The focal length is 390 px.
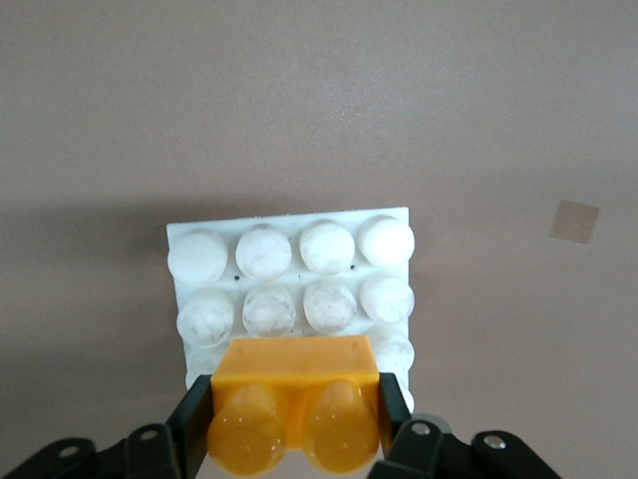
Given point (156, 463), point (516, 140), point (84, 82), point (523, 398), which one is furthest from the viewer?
point (523, 398)

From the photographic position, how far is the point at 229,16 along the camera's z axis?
7.27 inches

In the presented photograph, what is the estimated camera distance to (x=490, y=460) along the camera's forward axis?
0.097m

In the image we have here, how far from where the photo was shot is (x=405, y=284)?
20.0 centimetres

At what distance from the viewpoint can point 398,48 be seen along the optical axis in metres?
0.199

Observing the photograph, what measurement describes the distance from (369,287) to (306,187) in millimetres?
63

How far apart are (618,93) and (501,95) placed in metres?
0.073

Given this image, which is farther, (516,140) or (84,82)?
(516,140)

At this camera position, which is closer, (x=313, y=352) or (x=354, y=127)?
(x=313, y=352)

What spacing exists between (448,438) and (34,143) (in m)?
0.216

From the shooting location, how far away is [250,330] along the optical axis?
19.3 cm

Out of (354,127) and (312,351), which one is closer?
(312,351)

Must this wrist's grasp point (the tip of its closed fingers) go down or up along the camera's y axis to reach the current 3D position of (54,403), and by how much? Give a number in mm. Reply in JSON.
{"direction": "down", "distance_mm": 26}

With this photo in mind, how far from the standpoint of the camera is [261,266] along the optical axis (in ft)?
0.614

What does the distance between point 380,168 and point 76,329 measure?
0.186m

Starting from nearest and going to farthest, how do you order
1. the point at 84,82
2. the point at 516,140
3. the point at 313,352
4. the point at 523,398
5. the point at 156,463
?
the point at 156,463
the point at 313,352
the point at 84,82
the point at 516,140
the point at 523,398

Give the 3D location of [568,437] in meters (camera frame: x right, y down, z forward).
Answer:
(0.175, 0.137, 0.271)

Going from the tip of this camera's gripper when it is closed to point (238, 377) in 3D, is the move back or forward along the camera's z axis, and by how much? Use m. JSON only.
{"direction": "back", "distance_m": 0.021}

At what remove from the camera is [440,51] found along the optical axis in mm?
202

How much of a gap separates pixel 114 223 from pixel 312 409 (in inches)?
5.47

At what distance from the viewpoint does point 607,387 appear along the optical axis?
267 millimetres

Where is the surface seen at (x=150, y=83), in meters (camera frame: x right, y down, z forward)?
(-0.083, -0.078, 0.186)

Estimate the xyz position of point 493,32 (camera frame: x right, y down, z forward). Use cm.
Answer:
(9.2, -11.3, 20.4)

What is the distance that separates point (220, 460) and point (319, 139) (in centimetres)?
15.1

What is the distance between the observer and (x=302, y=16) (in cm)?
18.9

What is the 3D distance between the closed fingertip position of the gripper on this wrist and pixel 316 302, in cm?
4.5

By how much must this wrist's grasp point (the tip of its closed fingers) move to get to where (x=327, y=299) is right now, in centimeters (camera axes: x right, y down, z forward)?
(1.3, -3.4, 2.9)
